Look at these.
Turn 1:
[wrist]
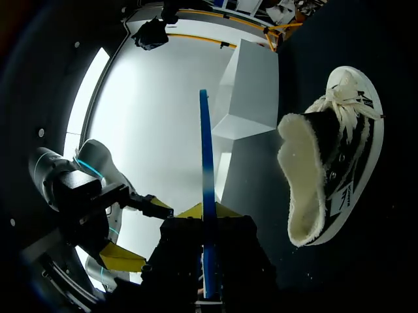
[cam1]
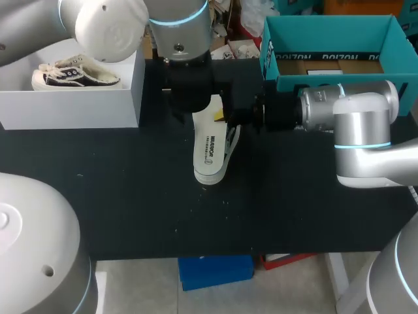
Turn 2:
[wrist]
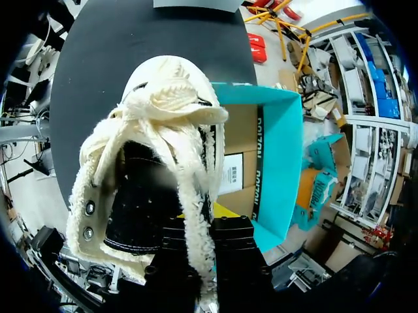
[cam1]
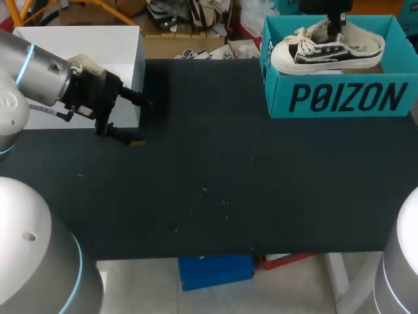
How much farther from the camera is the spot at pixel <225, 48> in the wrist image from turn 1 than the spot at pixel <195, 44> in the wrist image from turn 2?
1.225 m
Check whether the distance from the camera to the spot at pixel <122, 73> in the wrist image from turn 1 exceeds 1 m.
Yes
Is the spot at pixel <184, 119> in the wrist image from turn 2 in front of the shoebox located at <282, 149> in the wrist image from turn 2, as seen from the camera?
Yes
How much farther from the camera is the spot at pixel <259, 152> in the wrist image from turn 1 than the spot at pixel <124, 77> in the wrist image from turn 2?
0.162 m
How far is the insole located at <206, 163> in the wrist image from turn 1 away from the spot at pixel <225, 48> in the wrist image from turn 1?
~2.088 m
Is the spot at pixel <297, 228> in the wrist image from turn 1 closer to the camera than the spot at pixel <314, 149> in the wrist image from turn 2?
Yes
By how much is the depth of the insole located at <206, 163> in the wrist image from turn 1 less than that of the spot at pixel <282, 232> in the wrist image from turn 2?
0.217 m
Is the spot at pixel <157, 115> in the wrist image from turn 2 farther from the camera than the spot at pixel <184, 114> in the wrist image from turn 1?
No
